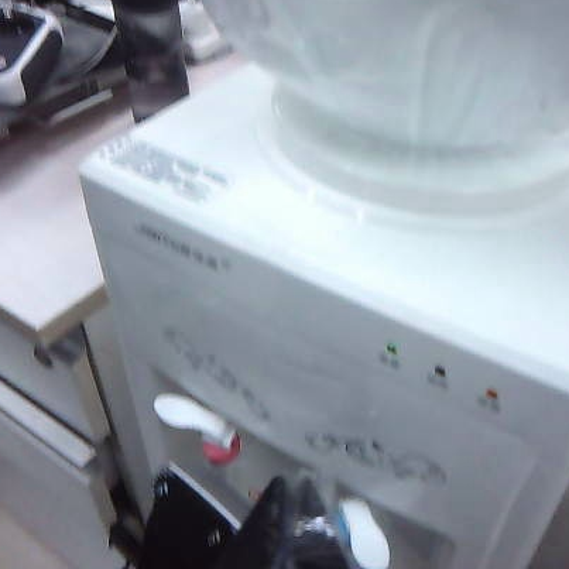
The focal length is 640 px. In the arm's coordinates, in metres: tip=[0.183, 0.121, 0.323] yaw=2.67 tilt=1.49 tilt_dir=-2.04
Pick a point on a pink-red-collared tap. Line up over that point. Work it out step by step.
Pink-red-collared tap: at (204, 429)
Going straight down, the gripper lands: below the image
Gap right in the image ≈ -0.087 m
Gap up in the image ≈ 0.205 m
Image right, in the arm's axes = (cos(yaw), sin(yaw)) = (cos(2.67), sin(2.67)) = (-0.891, 0.454)
Image up, in the arm's axes = (-sin(yaw), cos(yaw)) = (-0.454, -0.891)
Move = gap right * image right + gap up * image up = -0.087 * (-0.891, 0.454) + 0.205 * (-0.454, -0.891) = (-0.016, -0.222) m
New position = tip + move = (0.183, 0.121) + (-0.016, -0.222) = (0.167, -0.101) m
Distance to move = sqrt((-0.016)^2 + (-0.222)^2) = 0.223 m
Lined up before the move (within 0.02 m)? 0.223 >= 0.02, so no
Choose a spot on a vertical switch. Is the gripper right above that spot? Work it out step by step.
Vertical switch: at (364, 538)
Going straight down, the gripper lands: below the image
Gap right in the image ≈ 0.018 m
Gap up in the image ≈ 0.134 m
Image right, in the arm's axes = (cos(yaw), sin(yaw)) = (cos(2.67), sin(2.67)) = (-0.891, 0.454)
Image up, in the arm's axes = (-sin(yaw), cos(yaw)) = (-0.454, -0.891)
Move = gap right * image right + gap up * image up = 0.018 * (-0.891, 0.454) + 0.134 * (-0.454, -0.891) = (-0.077, -0.111) m
New position = tip + move = (0.183, 0.121) + (-0.077, -0.111) = (0.106, 0.010) m
Distance to move = sqrt((-0.077)^2 + (-0.111)^2) = 0.135 m
Lined up (within 0.02 m)? 0.135 >= 0.02, so no
